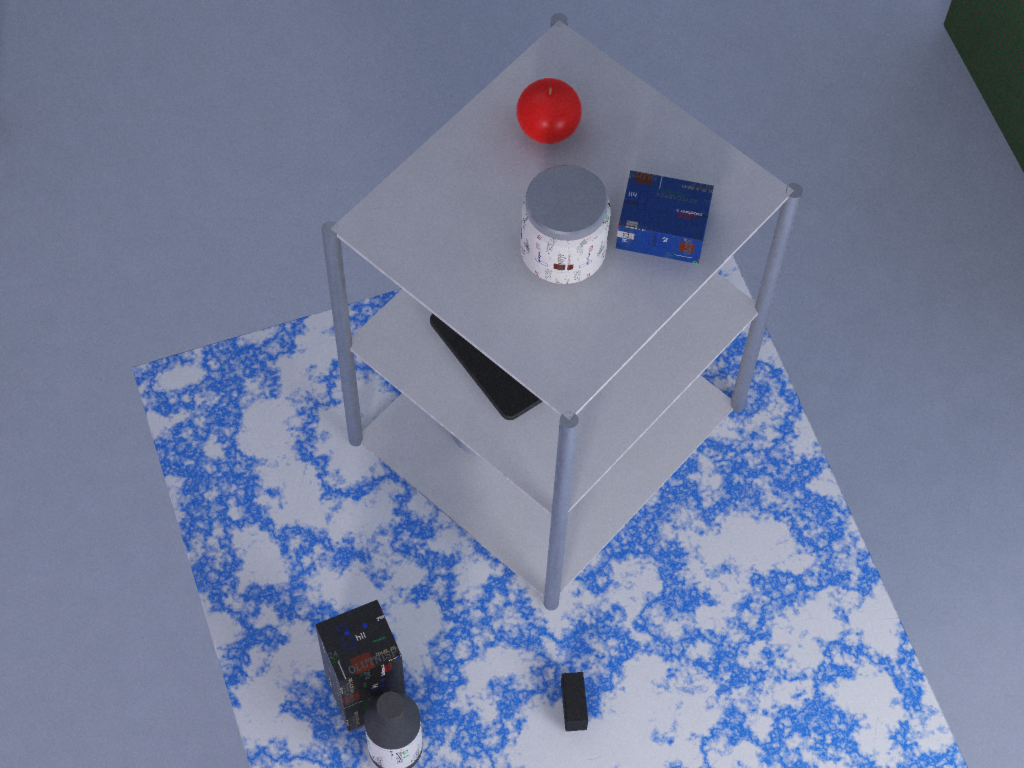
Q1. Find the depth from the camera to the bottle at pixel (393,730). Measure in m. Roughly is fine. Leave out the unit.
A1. 2.2

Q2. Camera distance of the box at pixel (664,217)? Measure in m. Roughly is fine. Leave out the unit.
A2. 2.0

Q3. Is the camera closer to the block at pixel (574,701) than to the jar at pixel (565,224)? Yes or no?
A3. no

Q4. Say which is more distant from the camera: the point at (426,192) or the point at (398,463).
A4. point at (398,463)

